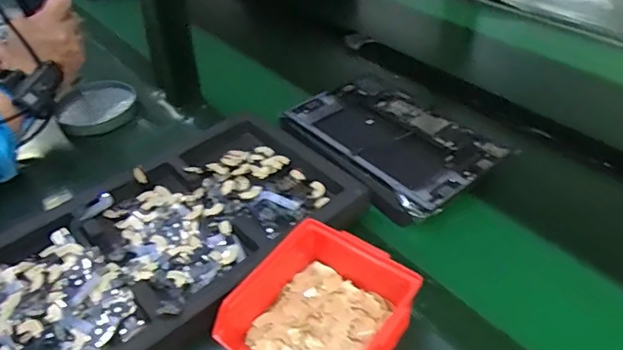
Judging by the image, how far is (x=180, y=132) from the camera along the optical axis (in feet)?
2.33

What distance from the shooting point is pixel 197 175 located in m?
0.58

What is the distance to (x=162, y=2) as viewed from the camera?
0.60m

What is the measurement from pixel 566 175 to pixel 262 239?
17.02 inches

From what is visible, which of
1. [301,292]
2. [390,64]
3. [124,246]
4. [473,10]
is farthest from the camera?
[473,10]

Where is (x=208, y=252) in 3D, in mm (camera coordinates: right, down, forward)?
(-105, 79, 498)

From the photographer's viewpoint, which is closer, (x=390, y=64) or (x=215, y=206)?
(x=215, y=206)

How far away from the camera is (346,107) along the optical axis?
2.242 feet

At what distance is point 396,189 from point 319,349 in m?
0.21

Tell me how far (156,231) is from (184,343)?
0.470ft

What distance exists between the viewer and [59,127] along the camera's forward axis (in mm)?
661

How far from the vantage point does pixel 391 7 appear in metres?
1.15

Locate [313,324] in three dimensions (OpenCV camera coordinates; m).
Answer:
(0.002, 0.130, 0.429)

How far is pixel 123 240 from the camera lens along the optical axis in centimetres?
51.3

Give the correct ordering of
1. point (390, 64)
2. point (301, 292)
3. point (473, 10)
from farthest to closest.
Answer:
point (473, 10) > point (390, 64) > point (301, 292)

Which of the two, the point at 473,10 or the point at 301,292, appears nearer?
the point at 301,292

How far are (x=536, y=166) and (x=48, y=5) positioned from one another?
68.2cm

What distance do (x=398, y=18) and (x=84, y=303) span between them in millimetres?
952

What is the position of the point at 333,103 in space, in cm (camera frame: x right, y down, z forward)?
(3.1, -9.9, 68.6)

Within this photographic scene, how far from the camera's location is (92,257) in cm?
49.8

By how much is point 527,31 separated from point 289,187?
2.610 feet

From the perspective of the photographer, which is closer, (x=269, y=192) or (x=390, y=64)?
(x=269, y=192)

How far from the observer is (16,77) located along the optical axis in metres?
0.63
